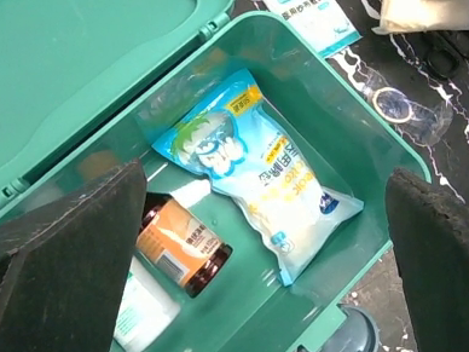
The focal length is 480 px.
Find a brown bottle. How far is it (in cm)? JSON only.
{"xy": [186, 252], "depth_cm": 32.0}
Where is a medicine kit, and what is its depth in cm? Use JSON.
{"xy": [76, 29], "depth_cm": 31.2}
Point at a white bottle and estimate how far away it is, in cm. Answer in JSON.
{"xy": [149, 310], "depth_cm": 31.0}
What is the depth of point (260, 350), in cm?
28.0
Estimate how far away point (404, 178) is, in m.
0.130
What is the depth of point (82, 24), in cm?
31.3
